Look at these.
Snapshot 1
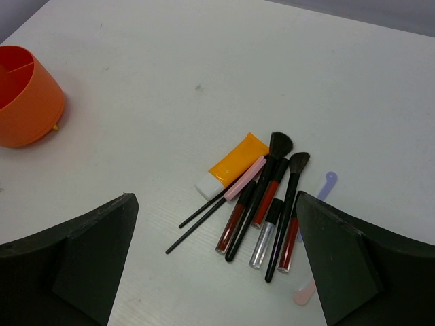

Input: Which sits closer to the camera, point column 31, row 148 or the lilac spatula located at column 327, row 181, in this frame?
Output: The lilac spatula located at column 327, row 181.
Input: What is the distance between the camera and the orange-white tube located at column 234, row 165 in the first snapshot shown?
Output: Roughly 367 millimeters.
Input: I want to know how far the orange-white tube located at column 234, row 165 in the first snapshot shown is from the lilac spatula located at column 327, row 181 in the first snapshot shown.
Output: Roughly 126 millimeters.
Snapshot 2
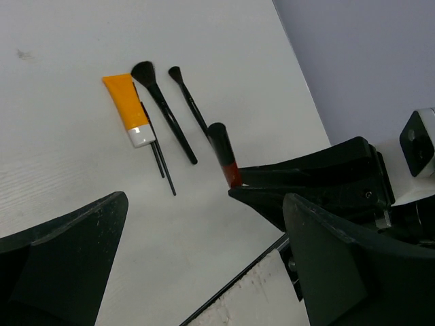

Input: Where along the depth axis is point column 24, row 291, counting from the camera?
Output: Roughly 70 millimeters.
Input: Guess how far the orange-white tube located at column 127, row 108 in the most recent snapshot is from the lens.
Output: Roughly 400 millimeters.
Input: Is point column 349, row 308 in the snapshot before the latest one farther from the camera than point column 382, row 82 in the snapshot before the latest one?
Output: Nope.
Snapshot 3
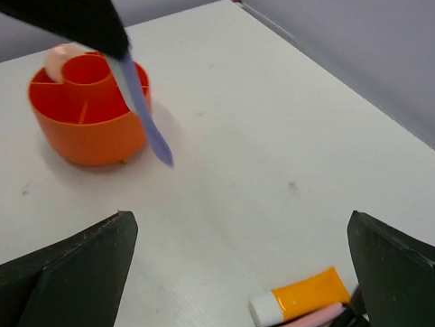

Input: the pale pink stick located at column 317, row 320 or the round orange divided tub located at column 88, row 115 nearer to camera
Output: The pale pink stick.
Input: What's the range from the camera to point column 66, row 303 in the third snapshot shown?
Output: Roughly 94 millimeters.
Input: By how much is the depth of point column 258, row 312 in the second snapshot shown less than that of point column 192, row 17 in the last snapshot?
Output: 295 millimeters.
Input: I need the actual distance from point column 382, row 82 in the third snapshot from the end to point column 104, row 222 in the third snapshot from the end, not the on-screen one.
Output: Roughly 462 millimeters.
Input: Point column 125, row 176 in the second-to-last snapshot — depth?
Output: Roughly 391 millimeters.
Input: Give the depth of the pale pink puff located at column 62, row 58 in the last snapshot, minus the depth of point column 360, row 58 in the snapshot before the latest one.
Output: -178 millimeters.
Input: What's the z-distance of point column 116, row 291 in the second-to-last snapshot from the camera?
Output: Roughly 354 millimeters.
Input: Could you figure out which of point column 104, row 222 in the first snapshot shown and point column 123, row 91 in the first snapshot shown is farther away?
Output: Point column 123, row 91 in the first snapshot shown.
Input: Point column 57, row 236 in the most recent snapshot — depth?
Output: Roughly 429 millimeters.
